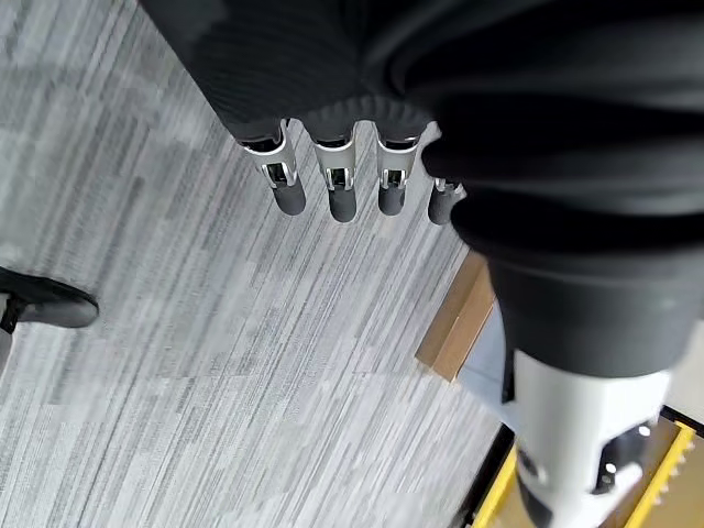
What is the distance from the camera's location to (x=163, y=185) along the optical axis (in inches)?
19.64

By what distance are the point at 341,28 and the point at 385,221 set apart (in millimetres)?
718

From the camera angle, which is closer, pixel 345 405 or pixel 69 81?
pixel 69 81

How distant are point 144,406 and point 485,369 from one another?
803 mm

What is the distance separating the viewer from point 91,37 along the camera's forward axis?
41.0 centimetres

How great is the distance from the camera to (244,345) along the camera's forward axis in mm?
675

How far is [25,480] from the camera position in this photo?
0.531 meters

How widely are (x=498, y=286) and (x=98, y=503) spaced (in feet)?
2.732

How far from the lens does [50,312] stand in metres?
0.467

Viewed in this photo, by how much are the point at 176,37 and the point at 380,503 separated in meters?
1.444

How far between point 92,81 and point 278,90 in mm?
510

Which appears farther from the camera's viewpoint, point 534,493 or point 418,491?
point 418,491

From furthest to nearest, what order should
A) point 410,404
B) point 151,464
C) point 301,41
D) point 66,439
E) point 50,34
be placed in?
point 410,404 > point 151,464 > point 66,439 > point 50,34 > point 301,41

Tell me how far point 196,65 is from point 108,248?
0.528 m

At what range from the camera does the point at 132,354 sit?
55.9 centimetres

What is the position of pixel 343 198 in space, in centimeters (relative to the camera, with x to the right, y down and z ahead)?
(-0.8, -4.5, 18.2)

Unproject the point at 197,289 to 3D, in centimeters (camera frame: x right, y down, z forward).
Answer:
(-27.2, 1.0, 57.9)

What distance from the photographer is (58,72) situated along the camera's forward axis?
40.6cm

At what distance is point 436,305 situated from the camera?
1.013m

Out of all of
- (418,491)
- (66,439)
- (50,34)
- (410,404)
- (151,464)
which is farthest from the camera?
(418,491)

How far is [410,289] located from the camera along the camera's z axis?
2.988ft

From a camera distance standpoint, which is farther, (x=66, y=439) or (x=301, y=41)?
(x=66, y=439)

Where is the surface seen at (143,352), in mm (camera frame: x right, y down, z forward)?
(-355, 113, 568)
